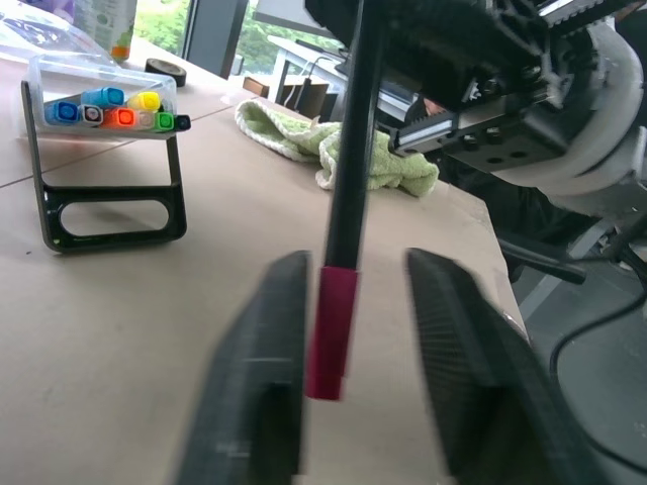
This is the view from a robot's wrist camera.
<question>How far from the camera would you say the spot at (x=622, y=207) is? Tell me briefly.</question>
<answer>Roughly 197 millimetres from the viewpoint.</answer>
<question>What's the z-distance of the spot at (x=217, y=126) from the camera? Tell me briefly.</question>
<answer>It's 449 millimetres away.</answer>
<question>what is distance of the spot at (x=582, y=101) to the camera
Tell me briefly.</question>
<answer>Close to 145 millimetres.</answer>
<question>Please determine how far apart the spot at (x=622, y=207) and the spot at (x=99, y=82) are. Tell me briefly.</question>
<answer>I'd say 289 millimetres.</answer>
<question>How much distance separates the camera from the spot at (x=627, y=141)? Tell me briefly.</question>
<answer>Estimated at 159 millimetres.</answer>
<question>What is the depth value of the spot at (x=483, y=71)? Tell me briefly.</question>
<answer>Maybe 131 millimetres.</answer>
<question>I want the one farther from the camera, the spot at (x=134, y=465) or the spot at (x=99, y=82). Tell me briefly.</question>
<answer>The spot at (x=99, y=82), I'd say.</answer>
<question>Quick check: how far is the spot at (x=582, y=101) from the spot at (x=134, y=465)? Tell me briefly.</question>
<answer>roughly 208 millimetres</answer>
